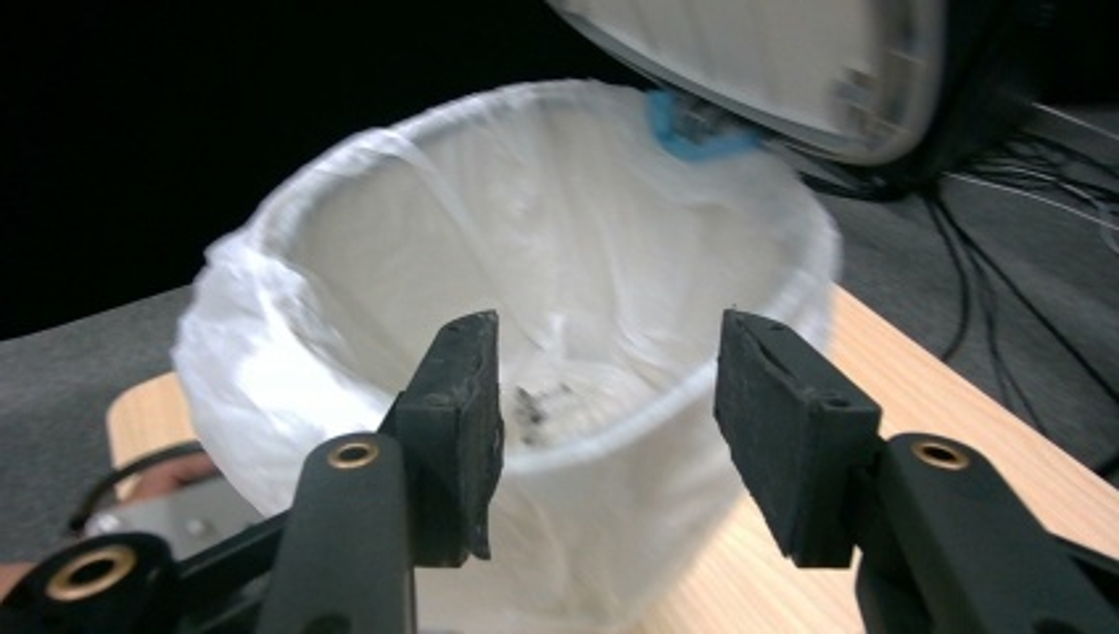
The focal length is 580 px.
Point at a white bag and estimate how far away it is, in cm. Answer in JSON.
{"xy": [399, 265], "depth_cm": 30.5}
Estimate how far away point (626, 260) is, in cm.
33.9
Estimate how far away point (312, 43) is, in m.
0.912
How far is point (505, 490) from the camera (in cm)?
15.8
